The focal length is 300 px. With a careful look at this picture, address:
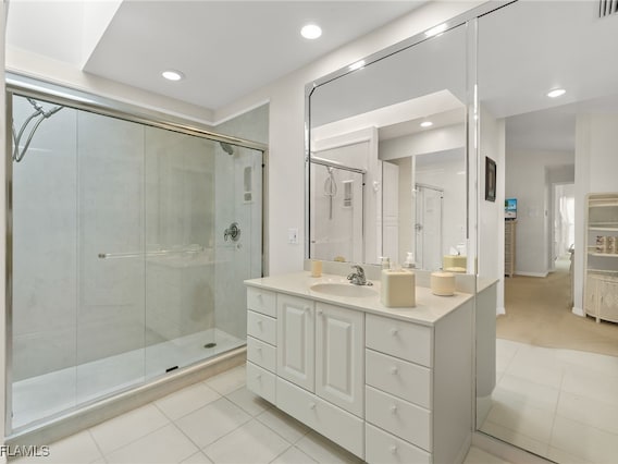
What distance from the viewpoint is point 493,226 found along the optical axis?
4.98 feet

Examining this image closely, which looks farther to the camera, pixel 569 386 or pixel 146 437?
pixel 146 437

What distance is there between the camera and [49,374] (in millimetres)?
2242

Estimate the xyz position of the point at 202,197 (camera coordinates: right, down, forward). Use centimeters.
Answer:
(-103, -34, 302)

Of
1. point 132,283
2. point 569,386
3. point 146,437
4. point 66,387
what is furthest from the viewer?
point 132,283

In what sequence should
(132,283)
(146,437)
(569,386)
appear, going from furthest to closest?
(132,283)
(146,437)
(569,386)

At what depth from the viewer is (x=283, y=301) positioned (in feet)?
5.61

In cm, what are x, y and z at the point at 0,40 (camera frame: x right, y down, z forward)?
(-43, -27, 45)

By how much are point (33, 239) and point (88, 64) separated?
1345 millimetres

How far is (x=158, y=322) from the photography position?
2.71 metres

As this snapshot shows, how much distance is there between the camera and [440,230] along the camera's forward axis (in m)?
1.65

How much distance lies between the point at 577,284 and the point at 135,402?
251 centimetres

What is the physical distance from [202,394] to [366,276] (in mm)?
1354

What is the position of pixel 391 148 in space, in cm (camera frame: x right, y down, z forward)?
(51, -52, 186)

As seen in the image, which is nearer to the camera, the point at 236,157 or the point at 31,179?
the point at 31,179

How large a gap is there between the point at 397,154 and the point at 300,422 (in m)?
1.64

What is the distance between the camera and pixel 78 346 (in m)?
2.42

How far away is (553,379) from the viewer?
1363mm

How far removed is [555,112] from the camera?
1318mm

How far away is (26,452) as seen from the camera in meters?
1.56

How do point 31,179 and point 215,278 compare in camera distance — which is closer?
point 31,179

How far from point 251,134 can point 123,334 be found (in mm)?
2040

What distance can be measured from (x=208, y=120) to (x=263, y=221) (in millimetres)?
1367
